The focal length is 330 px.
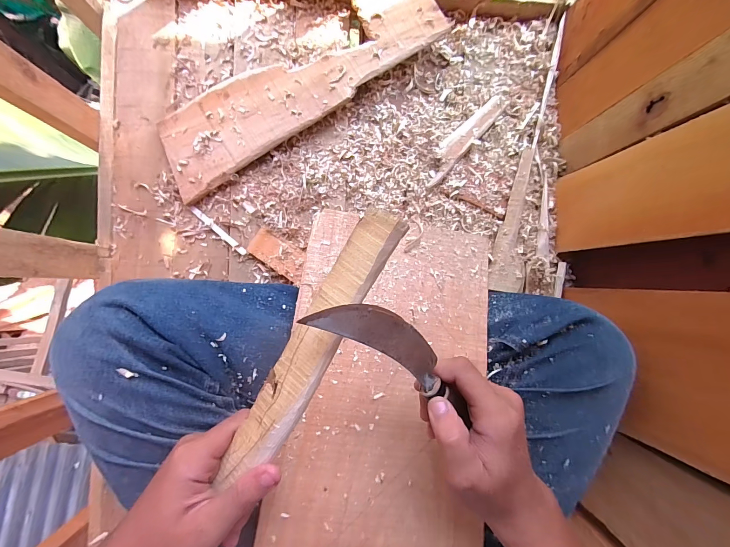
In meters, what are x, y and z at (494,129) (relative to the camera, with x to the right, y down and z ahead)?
(0.204, -0.228, 0.517)

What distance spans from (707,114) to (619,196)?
0.103 meters

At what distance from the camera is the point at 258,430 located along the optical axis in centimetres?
21.2

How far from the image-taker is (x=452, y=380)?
219mm

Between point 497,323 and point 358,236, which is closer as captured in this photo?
point 358,236

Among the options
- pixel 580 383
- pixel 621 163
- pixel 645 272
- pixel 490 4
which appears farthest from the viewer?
pixel 490 4

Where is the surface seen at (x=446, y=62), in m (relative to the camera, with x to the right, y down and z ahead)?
(0.131, -0.339, 0.523)

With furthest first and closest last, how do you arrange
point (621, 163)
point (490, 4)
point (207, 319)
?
point (490, 4)
point (621, 163)
point (207, 319)

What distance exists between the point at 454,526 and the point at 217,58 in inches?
26.53

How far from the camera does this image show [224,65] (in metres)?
0.504

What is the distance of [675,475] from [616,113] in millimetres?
413

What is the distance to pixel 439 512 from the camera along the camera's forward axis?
11.66 inches

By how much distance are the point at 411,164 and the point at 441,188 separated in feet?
0.199

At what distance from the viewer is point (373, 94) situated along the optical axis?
1.692 feet

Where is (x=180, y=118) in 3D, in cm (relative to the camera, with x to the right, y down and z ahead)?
(-27.0, -22.8, 48.0)

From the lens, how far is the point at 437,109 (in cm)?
51.9

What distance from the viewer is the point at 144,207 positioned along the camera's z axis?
48.9cm

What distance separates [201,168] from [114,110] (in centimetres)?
16.3

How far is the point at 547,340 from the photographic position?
1.086 ft

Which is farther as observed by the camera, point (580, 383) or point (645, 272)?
point (645, 272)

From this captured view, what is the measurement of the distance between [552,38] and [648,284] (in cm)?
40.4

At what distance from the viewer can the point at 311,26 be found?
509mm
